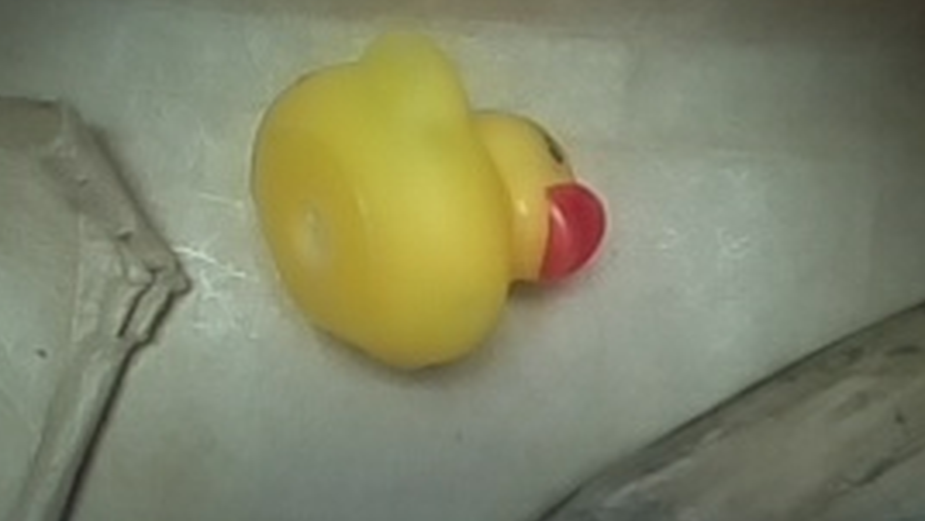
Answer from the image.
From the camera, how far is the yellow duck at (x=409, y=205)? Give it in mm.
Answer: 107 millimeters
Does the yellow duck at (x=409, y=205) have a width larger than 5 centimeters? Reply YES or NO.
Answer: NO
